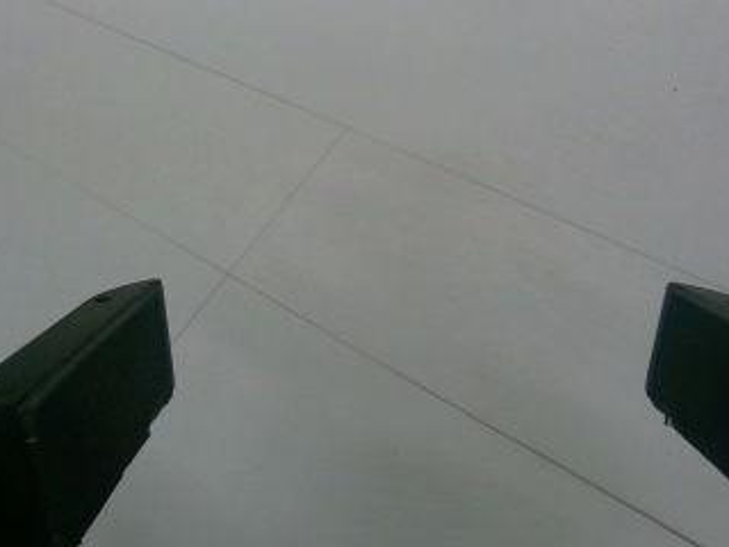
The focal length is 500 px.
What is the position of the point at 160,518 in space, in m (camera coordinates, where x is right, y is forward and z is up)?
(-0.070, 0.169, -0.084)

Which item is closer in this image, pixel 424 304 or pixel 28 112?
pixel 424 304

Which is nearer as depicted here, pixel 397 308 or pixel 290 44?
pixel 397 308

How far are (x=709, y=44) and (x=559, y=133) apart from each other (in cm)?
10.1

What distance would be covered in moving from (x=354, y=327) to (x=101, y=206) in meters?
0.13

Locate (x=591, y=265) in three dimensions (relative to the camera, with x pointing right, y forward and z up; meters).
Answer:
(0.092, 0.201, 0.003)

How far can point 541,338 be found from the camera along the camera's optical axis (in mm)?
189

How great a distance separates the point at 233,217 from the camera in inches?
8.74

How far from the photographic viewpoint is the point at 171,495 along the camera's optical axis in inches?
6.77

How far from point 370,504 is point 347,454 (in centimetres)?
1.8

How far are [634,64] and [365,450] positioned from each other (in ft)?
0.75

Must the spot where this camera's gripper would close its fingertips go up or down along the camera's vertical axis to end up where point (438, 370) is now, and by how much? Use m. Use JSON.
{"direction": "down", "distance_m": 0.030}

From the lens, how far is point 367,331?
0.638ft

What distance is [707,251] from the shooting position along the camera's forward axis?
0.20 meters

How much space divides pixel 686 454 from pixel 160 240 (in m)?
0.22

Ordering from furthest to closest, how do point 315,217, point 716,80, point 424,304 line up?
point 716,80 > point 315,217 > point 424,304

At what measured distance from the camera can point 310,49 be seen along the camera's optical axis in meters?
0.27

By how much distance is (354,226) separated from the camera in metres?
0.22

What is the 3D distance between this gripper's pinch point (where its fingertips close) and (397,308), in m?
0.09

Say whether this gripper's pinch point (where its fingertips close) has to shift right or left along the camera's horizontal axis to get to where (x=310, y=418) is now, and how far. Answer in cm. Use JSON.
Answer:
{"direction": "left", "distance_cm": 2.8}

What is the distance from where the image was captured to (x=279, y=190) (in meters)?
0.23

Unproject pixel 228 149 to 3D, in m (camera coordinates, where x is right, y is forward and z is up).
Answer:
(-0.066, 0.240, 0.060)

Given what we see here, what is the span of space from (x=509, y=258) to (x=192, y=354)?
13.3 cm

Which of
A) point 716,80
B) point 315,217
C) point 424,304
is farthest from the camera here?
point 716,80

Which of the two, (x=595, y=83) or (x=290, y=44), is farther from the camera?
(x=290, y=44)

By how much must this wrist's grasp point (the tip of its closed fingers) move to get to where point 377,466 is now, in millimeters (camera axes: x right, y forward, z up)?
(-4, 60, -61)

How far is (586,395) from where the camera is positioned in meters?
0.18
